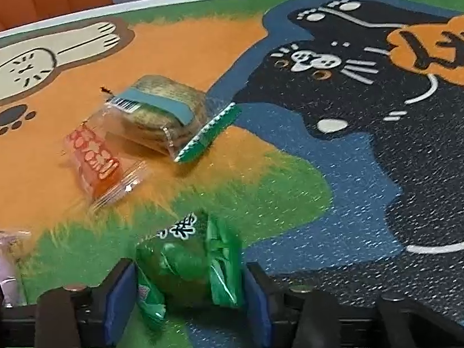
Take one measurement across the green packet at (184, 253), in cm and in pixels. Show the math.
Actual span: about 3.0 cm
Endpoints: (178, 221), (196, 308)
Apparent span = sqrt((196 - 178)^2 + (308 - 221)^2) = 89 px
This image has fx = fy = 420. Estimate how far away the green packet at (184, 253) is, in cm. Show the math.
Distance from the camera = focal length * actual span / apparent span = 420 * 3.0 / 89 = 14.2 cm
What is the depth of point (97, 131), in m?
0.257
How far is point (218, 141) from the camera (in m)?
0.253
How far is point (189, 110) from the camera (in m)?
0.245
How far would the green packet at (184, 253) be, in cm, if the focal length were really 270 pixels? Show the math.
Distance from the camera = focal length * actual span / apparent span = 270 * 3.0 / 89 = 9.1 cm
